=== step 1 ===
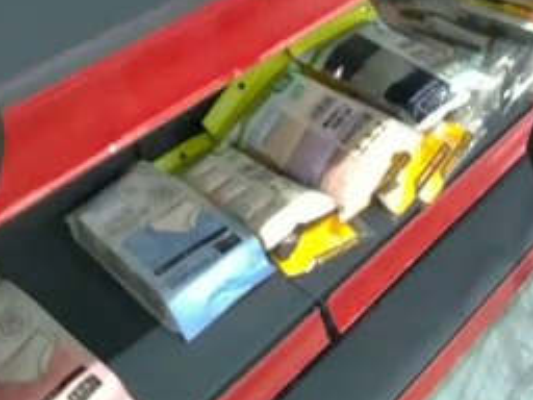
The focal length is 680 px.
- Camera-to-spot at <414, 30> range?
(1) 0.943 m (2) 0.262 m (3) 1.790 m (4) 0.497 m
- 1
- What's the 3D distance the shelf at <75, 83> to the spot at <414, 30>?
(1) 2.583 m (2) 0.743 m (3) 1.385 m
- 2
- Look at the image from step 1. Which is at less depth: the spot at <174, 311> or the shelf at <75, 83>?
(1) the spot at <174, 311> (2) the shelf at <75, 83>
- 2
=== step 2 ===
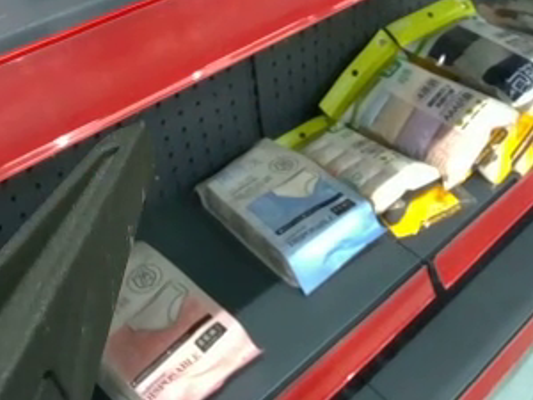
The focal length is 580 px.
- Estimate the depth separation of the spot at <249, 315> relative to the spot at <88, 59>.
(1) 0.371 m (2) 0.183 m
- 1
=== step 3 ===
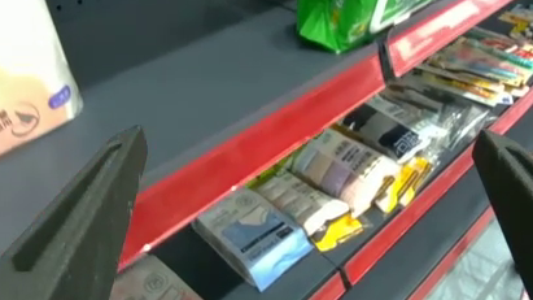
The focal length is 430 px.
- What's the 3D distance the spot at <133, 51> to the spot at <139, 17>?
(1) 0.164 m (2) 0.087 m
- 2
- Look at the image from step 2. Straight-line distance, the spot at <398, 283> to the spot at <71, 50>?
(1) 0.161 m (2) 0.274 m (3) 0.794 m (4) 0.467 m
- 4
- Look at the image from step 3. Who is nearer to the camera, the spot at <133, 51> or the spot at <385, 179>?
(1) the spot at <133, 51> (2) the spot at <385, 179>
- 1
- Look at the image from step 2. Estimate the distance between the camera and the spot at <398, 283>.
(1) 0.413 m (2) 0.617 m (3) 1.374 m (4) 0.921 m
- 2
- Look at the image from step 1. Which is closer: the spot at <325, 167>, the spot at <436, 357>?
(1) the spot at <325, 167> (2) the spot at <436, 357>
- 1
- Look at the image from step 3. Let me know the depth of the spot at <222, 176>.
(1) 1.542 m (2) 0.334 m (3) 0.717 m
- 2
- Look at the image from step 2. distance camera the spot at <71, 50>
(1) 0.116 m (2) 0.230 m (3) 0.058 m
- 2
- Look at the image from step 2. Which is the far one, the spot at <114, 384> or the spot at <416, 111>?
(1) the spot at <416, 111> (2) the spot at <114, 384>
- 1
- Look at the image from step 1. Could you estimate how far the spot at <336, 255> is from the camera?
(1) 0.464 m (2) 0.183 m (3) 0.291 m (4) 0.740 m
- 4
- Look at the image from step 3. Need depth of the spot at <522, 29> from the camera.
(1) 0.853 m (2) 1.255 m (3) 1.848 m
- 2
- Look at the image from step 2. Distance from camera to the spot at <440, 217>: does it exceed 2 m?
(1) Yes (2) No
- 2
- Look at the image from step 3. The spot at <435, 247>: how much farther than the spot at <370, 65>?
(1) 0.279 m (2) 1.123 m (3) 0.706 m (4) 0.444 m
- 3
